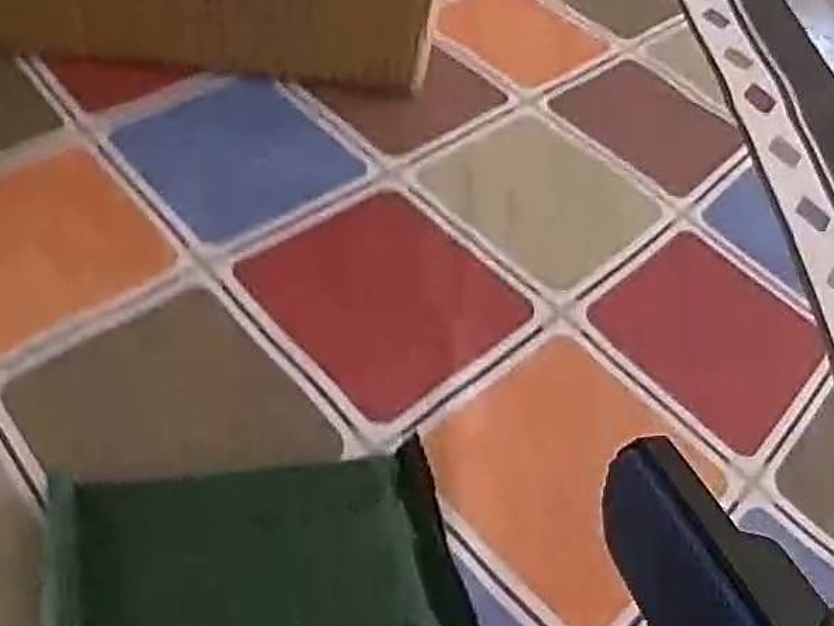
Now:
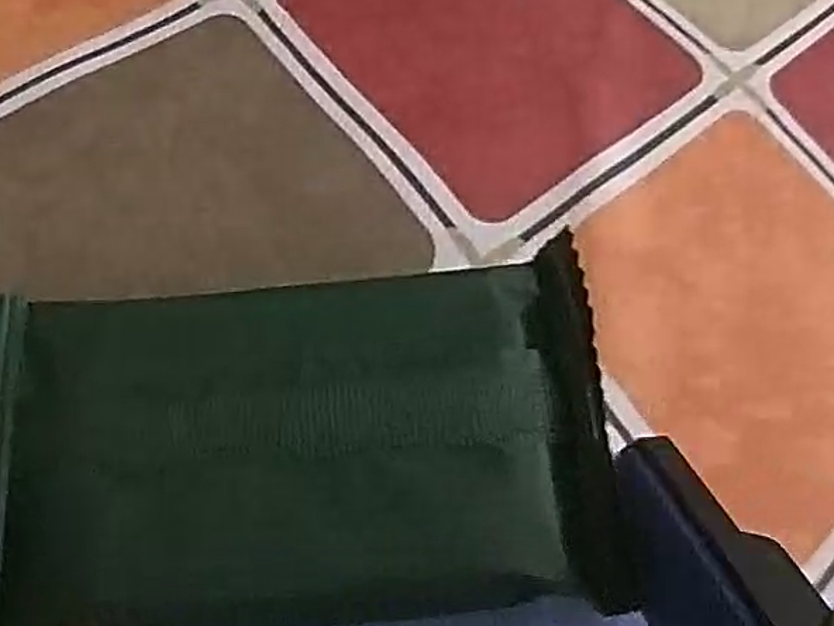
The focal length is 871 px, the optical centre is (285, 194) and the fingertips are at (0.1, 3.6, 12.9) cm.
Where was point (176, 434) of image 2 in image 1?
[181, 558]
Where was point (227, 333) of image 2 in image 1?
[211, 498]
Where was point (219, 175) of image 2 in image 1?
[198, 399]
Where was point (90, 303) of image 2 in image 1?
[119, 483]
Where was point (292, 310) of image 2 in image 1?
[251, 484]
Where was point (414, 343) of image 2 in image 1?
[333, 500]
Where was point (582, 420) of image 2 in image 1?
[437, 540]
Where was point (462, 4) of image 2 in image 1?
[362, 272]
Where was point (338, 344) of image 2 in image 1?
[283, 502]
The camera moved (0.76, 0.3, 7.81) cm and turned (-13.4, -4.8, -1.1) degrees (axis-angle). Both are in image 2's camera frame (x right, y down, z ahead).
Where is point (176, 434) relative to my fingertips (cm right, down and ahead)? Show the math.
Match in image 1: (181, 558)
Lens distortion: too large to triangulate
Estimated depth: about 11.2 cm
Right of the camera = (x - centre x) * depth / focal length = (176 - 285) * 11.2 / 871 = -1.4 cm
Down from the camera = (y - centre y) * depth / focal length = (434 - 194) * 11.2 / 871 = 3.1 cm
Offset = (right, down, depth) - fingertips = (-1.4, 3.1, 11.2) - (0.1, 3.6, 12.9) = (-1.5, -0.5, -1.7) cm
Would the fingertips close on that exact spot? yes
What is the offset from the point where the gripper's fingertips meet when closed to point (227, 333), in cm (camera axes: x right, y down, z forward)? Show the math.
Match in image 1: (211, 498)
Lens distortion: too large to triangulate
Estimated depth: about 12.1 cm
Right of the camera = (x - centre x) * depth / focal length = (227 - 285) * 12.1 / 871 = -0.8 cm
Down from the camera = (y - centre y) * depth / focal length = (333 - 194) * 12.1 / 871 = 1.9 cm
Offset = (right, down, depth) - fingertips = (-0.8, 1.9, 12.1) - (0.1, 3.6, 12.9) = (-0.9, -1.7, -0.8) cm
Would the fingertips close on that exact spot? no
